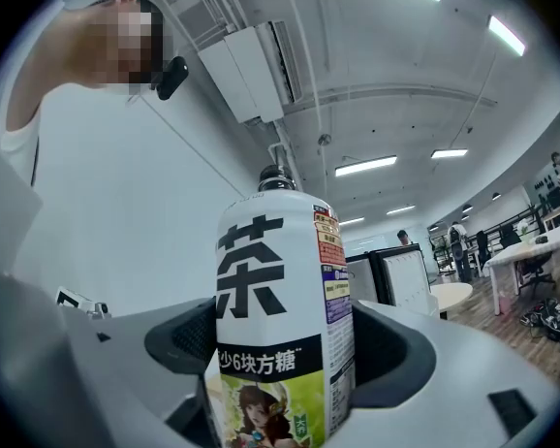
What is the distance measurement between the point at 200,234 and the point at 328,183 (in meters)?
4.030

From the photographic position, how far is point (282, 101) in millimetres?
1338

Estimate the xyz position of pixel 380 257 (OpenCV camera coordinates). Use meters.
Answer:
(0.375, 0.124, 0.474)

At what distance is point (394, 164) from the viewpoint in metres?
3.383

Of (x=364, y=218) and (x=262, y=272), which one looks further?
(x=364, y=218)

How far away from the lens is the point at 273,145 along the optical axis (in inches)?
68.34

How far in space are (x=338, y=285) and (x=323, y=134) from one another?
2.137 m

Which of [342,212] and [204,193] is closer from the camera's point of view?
[204,193]

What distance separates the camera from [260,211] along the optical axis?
8.2 cm

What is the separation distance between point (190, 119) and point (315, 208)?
4.589ft

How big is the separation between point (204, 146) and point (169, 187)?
603mm

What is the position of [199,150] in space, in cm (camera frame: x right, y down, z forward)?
(-63.6, -57.7, 99.9)

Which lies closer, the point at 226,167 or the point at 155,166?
the point at 155,166

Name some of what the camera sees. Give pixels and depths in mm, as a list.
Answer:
- drink (281, 327): 59 mm

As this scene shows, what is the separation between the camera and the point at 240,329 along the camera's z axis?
64 millimetres

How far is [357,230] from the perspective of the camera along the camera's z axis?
5624 mm

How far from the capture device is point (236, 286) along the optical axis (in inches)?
2.85

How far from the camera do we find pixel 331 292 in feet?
0.228
